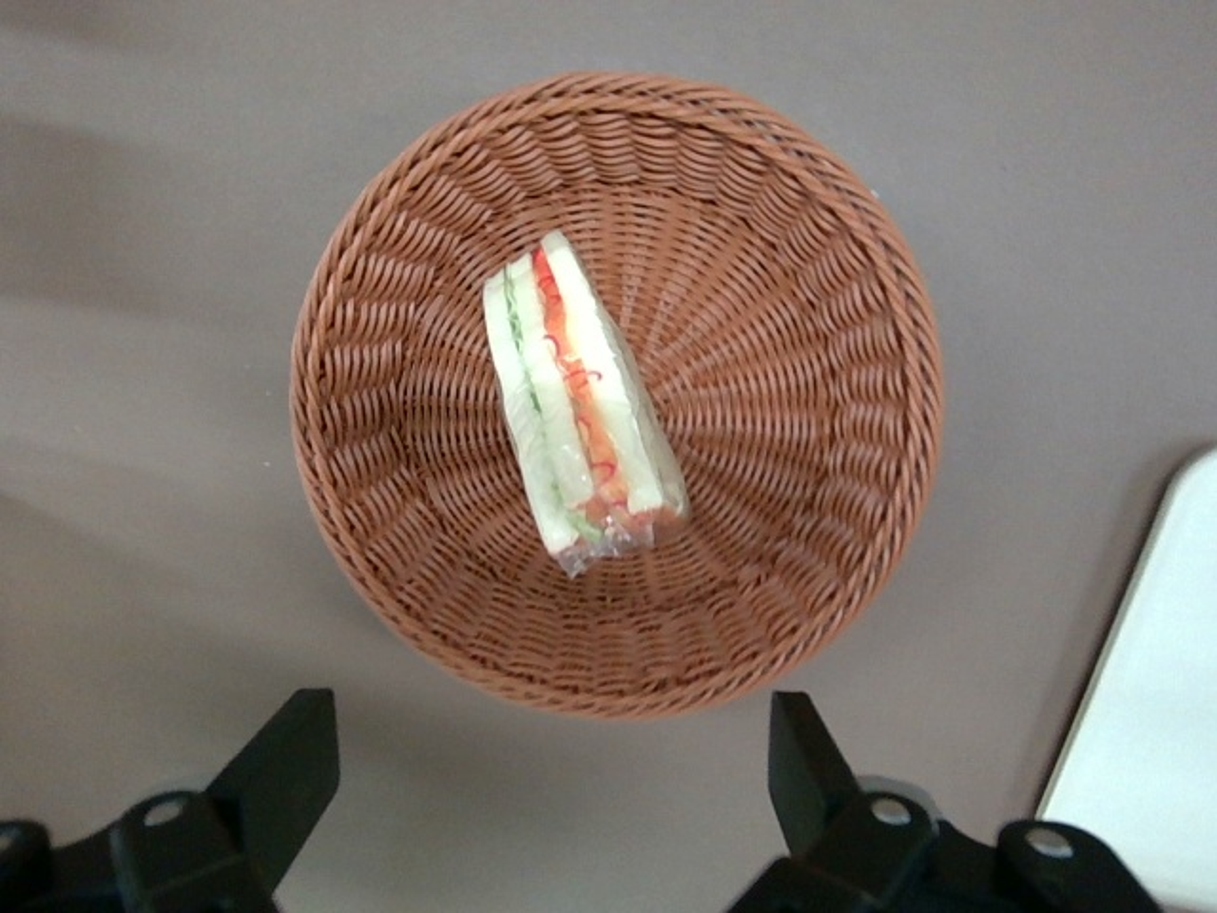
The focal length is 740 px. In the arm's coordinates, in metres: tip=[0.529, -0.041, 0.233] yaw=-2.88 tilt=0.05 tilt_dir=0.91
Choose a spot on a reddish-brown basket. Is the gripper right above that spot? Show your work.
Reddish-brown basket: pixel (753, 274)
Where the gripper would land: (589, 557)
Offset right in the image ~ 0.073 m
Offset up in the image ~ 0.103 m
Image right, in the arm's axes = (cos(yaw), sin(yaw)) = (cos(-2.88), sin(-2.88)) = (-0.966, -0.259)
Image up, in the arm's axes = (-sin(yaw), cos(yaw)) = (0.259, -0.966)
Move = offset right * image right + offset up * image up = 0.073 * (-0.966, -0.259) + 0.103 * (0.259, -0.966) = (-0.044, -0.118) m
Target = tip + move = (0.529, -0.041) + (-0.044, -0.118) = (0.485, -0.159) m
Length of the move = sqrt((-0.044)**2 + (-0.118)**2) = 0.126 m
Lined up (within 0.02 m)? 0.126 >= 0.02, so no
